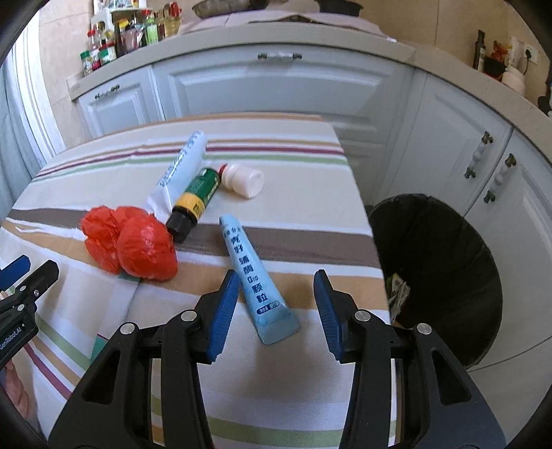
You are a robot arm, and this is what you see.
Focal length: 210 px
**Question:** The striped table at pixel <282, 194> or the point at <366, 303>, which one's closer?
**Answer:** The point at <366, 303>, I think.

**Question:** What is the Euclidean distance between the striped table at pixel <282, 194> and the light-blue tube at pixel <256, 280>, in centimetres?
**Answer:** Around 9 centimetres.

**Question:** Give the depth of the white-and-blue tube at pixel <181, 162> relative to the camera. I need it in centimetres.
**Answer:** Close to 18 centimetres.

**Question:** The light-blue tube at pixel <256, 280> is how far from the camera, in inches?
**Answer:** Roughly 5 inches from the viewpoint.

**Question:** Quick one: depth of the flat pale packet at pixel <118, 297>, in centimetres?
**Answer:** Roughly 12 centimetres from the viewpoint.

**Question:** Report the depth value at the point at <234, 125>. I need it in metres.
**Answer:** Approximately 0.29 metres.

